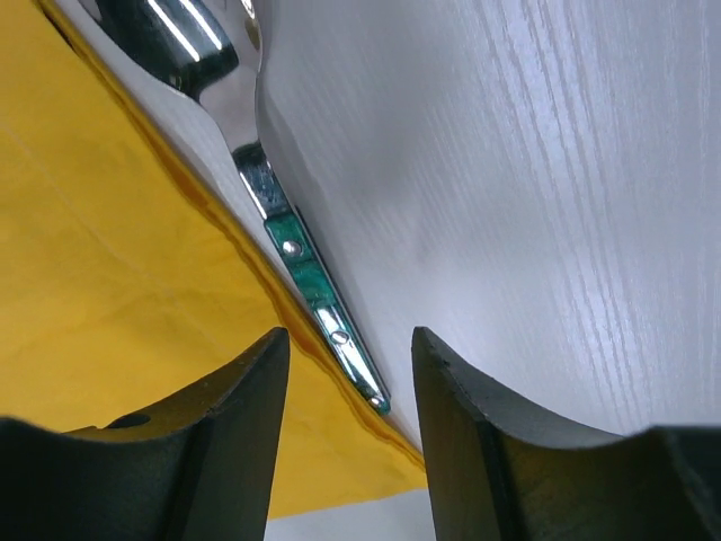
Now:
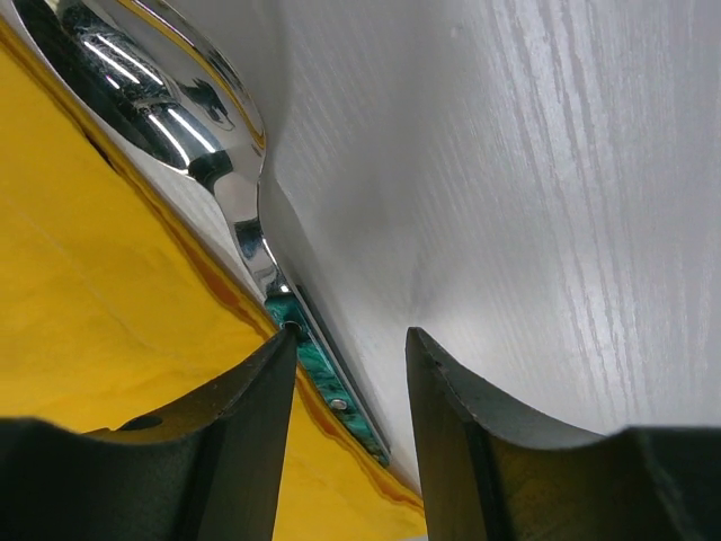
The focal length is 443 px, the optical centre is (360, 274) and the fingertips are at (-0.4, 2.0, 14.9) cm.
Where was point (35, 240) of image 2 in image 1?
[2, 141]
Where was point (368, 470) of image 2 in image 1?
[351, 400]
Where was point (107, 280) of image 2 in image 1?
[75, 183]
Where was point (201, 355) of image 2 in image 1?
[173, 273]
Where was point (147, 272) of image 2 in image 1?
[114, 169]
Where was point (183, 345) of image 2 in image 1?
[155, 259]
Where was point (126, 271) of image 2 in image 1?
[94, 171]
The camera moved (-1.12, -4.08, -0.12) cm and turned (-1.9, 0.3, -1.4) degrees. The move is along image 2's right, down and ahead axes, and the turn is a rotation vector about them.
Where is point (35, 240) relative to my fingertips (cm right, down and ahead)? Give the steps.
Match in image 1: (2, 141)
Lens distortion: small
Corrected for the turn = (2, 141) rotated by (1.9, -0.3, 1.4) degrees = (-2, 115)
Disparity in y = 115 − 240 = -125 px
Pixels from centre = 115 − 274 = -159 px
Depth = (focal length × move down − pixels from centre × move ahead) ÷ disparity = (443 × (-4.08) − (-159) × (-0.12)) ÷ (-125) = (-1807.44 − 19.08) ÷ (-125) = -1826.52 ÷ (-125) = 14.6 cm
Right of the camera ≈ -10.9 cm
Down from the camera ≈ -1.1 cm
From the fingertips = (right, down, depth) − fingertips = (-10.9, -1.1, 14.6) − (-0.4, 2.0, 14.9) = (-10.5, -3.1, -0.3) cm
Between the fingers? no
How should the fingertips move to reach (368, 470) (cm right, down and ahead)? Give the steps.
Match in image 1: (351, 400)
Lens distortion: small
Corrected for the turn = (351, 400) rotated by (1.9, -0.3, 1.4) degrees = (346, 384)
Disparity in y = 384 − 470 = -86 px
Pixels from centre = 384 − 274 = 110 px
Depth = (focal length × move down − pixels from centre × move ahead) ÷ disparity = (443 × (-4.08) − 110 × (-0.12)) ÷ (-86) = (-1807.44 − (-13.2)) ÷ (-86) = -1794.24 ÷ (-86) = 20.9 cm
Right of the camera = (x − centre x) × depth ÷ focal length = (368 − 360) × 20.9 ÷ 443 = 0.4 cm
Down from the camera = (y − centre y) × depth ÷ focal length = (470 − 274) × 20.9 ÷ 443 = 9.2 cm
From the fingertips = (right, down, depth) − fingertips = (0.4, 9.2, 20.9) − (-0.4, 2.0, 14.9) = (0.8, 7.2, 6.0) cm
Between the fingers? no
